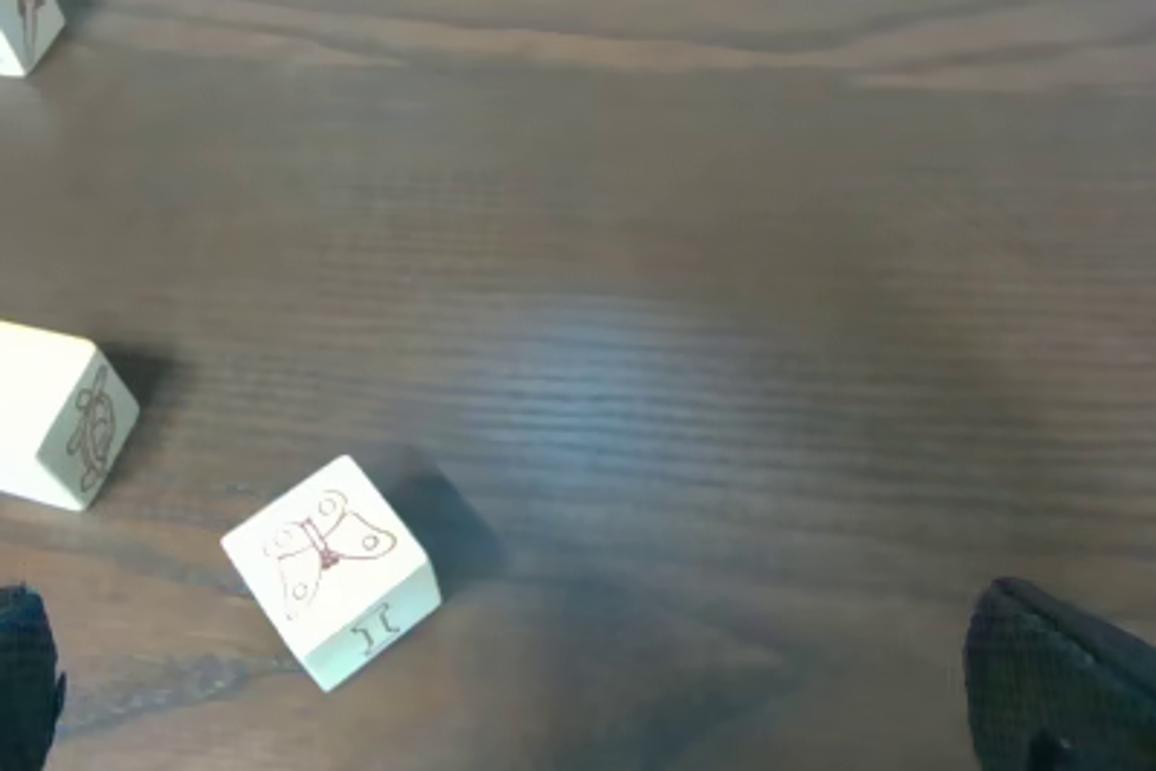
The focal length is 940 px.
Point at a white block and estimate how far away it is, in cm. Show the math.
Location: (325, 555)
Edge pixels: (284, 494), (388, 644)
Size in the image = √((388 − 284)² + (644 − 494)²) = 183 px
Actual size ≈ 3.7 cm
Depth = focal length × actual size ÷ size in the image = 940 × 3.7 ÷ 183 = 19.0 cm
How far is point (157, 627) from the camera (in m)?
0.202
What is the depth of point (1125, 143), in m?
0.269
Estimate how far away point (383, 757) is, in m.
0.186
